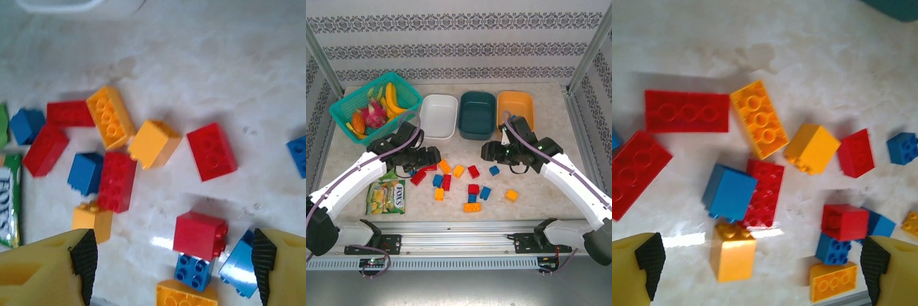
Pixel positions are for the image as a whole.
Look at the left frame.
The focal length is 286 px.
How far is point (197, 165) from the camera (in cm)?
26.6
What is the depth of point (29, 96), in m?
0.403
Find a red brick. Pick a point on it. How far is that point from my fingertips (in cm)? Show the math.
Where the fingertips would meet: at (175, 242), depth ≈ 9.3 cm
Red brick: at (199, 233), depth ≈ 25.4 cm
Forward = object depth − fingertip depth = 25.4 − 9.3 = 16.1 cm
Right of the fingertips ≈ 2.3 cm
Down from the fingertips ≈ 5.3 cm
Straight-line distance = √(forward² + right² + down²) = √(16.1² + 2.3² + 5.3²) = 17.1 cm
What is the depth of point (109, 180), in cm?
31.3
